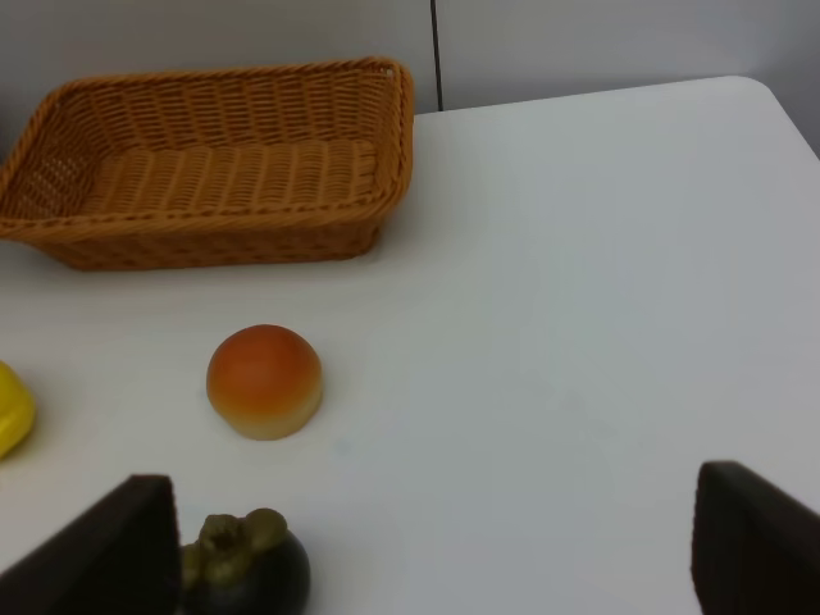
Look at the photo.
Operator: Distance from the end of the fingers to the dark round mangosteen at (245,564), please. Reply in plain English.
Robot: The dark round mangosteen at (245,564) sits 25.1 centimeters from the gripper's fingertips.
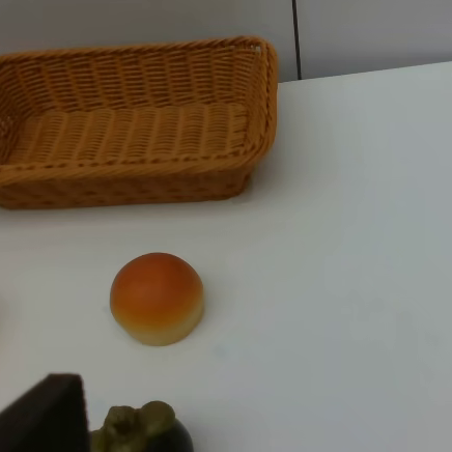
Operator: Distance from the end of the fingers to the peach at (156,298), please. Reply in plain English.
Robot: The peach at (156,298) sits 31.9 centimeters from the gripper's fingertips.
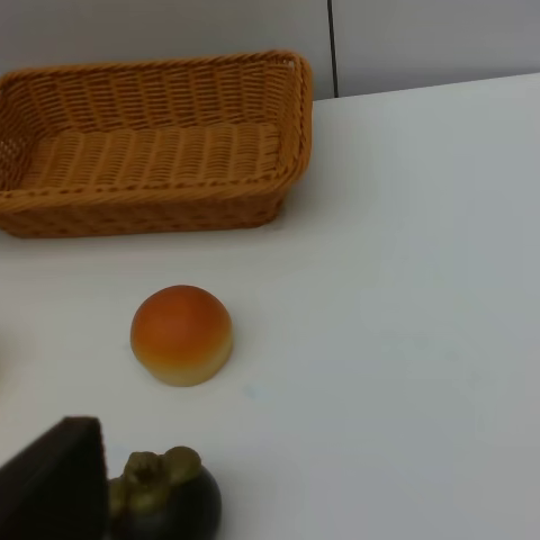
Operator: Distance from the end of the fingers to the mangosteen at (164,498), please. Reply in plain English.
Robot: The mangosteen at (164,498) sits 25.0 centimeters from the gripper's fingertips.
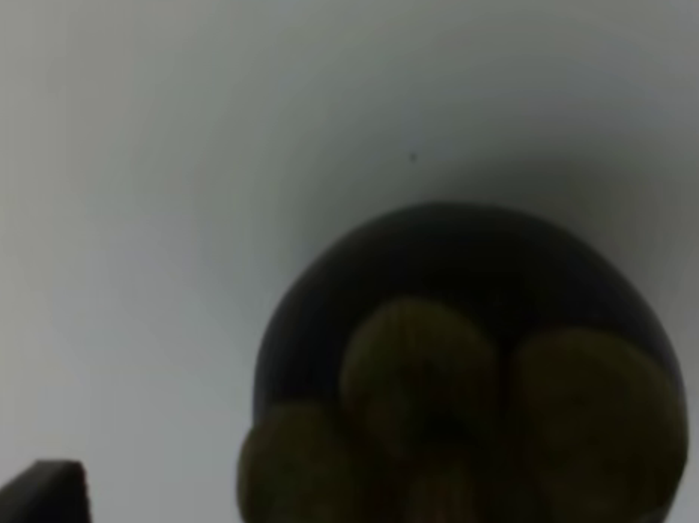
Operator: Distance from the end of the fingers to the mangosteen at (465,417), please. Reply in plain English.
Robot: The mangosteen at (465,417) sits 1.5 centimeters from the gripper's fingertips.
